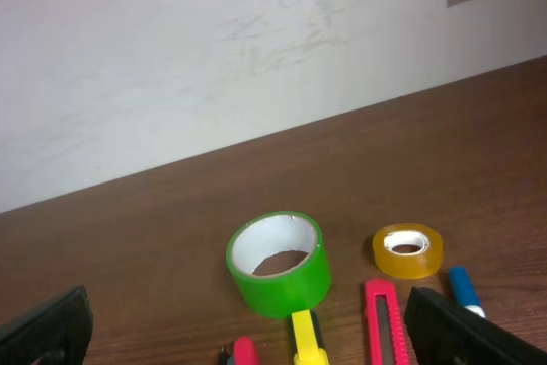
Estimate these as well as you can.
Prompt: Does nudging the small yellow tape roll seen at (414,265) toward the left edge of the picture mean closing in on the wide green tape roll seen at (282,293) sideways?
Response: Yes.

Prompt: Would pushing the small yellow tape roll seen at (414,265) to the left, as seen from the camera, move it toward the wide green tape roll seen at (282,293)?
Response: Yes.

